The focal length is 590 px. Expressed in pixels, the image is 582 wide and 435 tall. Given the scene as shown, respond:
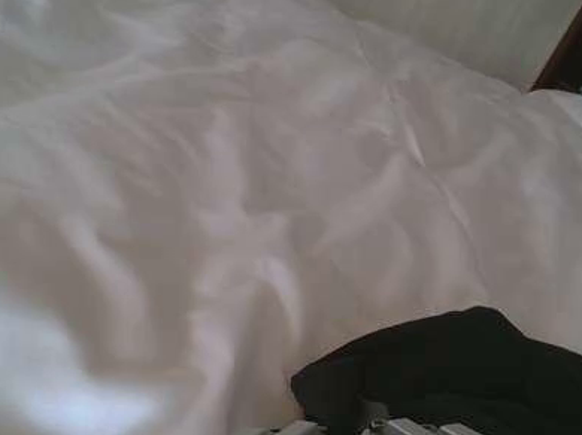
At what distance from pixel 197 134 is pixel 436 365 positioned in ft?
0.767

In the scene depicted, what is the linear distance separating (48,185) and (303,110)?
324 millimetres

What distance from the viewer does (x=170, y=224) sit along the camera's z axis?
0.313 metres

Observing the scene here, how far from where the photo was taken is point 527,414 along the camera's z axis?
11.04 inches

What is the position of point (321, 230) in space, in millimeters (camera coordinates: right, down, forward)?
(19, 9, 374)

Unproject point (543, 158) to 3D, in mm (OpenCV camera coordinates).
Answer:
(351, -81, 819)

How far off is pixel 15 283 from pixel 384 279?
20.4 cm

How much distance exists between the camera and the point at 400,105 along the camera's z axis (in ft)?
2.389

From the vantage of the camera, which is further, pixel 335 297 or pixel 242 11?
pixel 242 11

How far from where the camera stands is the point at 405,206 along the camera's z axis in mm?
461

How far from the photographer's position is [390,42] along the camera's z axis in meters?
1.152

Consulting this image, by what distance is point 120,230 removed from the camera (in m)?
0.288

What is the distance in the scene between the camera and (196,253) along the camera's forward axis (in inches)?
11.80

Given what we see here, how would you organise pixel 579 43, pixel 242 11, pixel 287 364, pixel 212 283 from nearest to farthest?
pixel 287 364 → pixel 212 283 → pixel 242 11 → pixel 579 43

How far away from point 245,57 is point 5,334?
0.509 m

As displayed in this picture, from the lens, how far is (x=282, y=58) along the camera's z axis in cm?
71.2

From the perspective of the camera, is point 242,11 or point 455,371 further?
point 242,11

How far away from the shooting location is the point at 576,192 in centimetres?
73.4

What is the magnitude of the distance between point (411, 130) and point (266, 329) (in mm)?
451

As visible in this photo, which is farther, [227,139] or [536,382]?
[227,139]

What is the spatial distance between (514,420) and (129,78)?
1.176ft

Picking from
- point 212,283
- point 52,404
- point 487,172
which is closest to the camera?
point 52,404

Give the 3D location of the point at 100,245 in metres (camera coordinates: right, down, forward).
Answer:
(-0.087, 0.013, 0.271)
